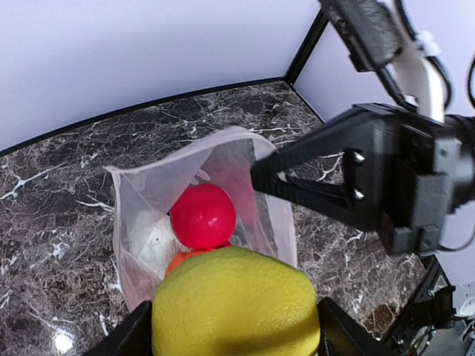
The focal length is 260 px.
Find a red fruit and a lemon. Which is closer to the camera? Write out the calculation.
Red fruit: at (203, 213), depth ≈ 26.2 cm
Lemon: at (231, 300), depth ≈ 7.5 cm
Compare the depths: 7.5 < 26.2
Answer: lemon
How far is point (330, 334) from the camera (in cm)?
7.8
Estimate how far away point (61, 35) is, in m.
0.319
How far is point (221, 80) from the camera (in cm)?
65.4
